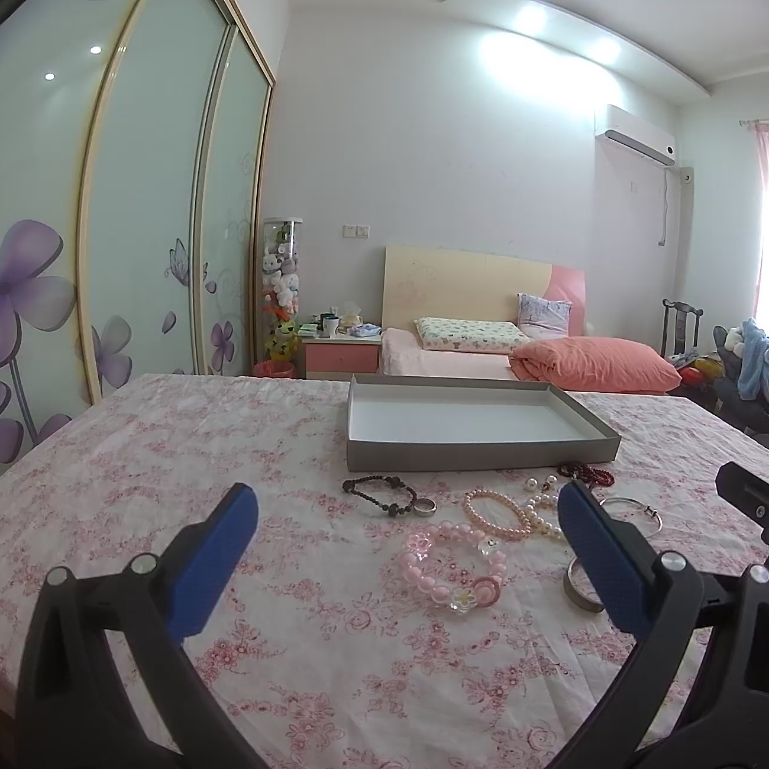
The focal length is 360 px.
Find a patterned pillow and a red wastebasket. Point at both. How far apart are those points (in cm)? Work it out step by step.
Patterned pillow: at (438, 332), depth ≈ 207.7 cm
Red wastebasket: at (280, 367), depth ≈ 211.9 cm
Gap in the image plane ≈ 97.2 cm
Depth gap = 211.9 - 207.7 = 4.2 cm
Distance = √(gap in the image plane² + depth gap²) = √(97.2² + 4.2²) = 97.3 cm
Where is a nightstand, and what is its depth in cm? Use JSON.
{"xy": [339, 356], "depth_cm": 212.3}
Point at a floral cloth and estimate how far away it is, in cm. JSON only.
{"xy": [326, 661], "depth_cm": 16.0}
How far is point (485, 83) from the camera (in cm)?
191.9
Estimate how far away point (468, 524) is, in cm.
28.9
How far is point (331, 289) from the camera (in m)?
2.330
